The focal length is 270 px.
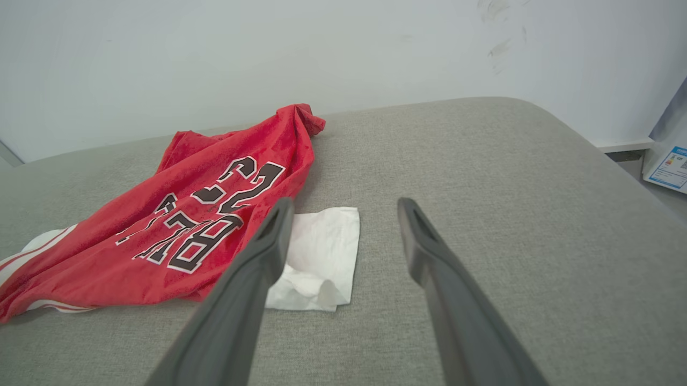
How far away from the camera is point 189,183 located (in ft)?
1.005

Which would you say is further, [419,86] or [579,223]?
[419,86]

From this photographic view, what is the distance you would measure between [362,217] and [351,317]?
0.094 m

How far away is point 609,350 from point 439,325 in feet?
0.620

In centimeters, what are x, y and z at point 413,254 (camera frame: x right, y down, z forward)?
(2.3, 2.1, 8.5)

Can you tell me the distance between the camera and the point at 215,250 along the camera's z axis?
0.717ft

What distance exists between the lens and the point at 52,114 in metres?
0.665

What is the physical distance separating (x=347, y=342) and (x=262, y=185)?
0.179 m

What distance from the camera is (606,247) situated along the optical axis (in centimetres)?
21.1

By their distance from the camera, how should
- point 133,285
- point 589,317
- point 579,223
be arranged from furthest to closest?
point 579,223, point 133,285, point 589,317

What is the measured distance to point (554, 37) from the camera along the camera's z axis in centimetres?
54.6

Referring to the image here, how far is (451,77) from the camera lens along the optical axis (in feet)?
1.983

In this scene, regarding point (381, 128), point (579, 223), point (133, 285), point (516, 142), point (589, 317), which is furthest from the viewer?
point (381, 128)

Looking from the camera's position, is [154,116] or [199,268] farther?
[154,116]

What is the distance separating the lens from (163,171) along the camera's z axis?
306 millimetres

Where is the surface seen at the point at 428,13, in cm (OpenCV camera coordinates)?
(17.5, -35.8, 52.3)

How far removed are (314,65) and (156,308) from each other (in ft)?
1.779

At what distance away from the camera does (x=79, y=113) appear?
0.662 m

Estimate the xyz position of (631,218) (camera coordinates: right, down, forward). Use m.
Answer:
(0.269, 0.028, 0.228)

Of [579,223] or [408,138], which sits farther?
[408,138]

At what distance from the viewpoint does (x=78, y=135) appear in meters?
0.706

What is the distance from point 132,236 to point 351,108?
531 mm

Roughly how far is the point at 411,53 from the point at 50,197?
697mm
